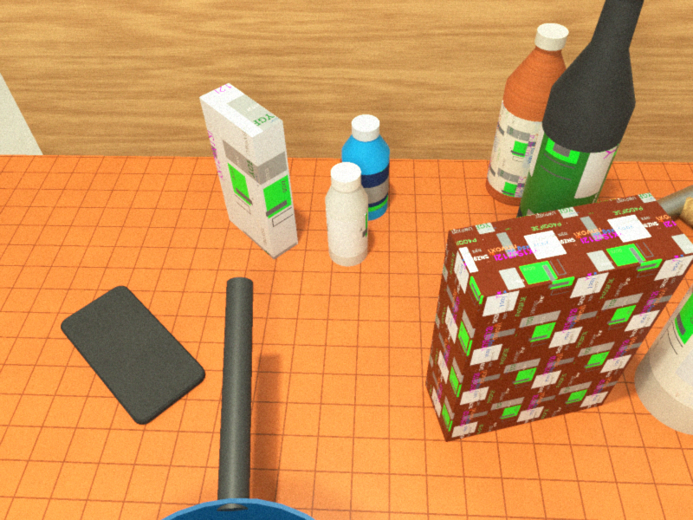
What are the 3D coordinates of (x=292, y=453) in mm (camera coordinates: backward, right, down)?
(-530, -48, 172)

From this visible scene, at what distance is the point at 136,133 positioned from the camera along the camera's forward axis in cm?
109.3

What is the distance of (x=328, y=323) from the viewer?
0.62 metres

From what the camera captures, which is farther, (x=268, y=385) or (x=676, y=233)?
(x=268, y=385)

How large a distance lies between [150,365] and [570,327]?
1.277 feet

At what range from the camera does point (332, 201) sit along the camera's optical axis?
60.8 centimetres

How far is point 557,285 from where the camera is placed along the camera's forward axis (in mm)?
381

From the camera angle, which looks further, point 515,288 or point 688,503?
point 688,503

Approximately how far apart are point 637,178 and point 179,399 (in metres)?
0.60

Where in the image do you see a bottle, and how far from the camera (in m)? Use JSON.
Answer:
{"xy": [346, 216], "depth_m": 0.610}

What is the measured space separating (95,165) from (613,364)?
66.8 centimetres

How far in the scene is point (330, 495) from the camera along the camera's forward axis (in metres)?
0.51

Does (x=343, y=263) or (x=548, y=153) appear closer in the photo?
(x=548, y=153)

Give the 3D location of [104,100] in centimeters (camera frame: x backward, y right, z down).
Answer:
(-104.1, -42.2, -27.9)

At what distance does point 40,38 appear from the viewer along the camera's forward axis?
95.7 centimetres

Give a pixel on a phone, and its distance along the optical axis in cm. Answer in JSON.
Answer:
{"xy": [132, 354], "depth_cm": 59.3}

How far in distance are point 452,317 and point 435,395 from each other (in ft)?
0.42

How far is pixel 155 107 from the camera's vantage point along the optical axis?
3.436 ft

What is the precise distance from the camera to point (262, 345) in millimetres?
605
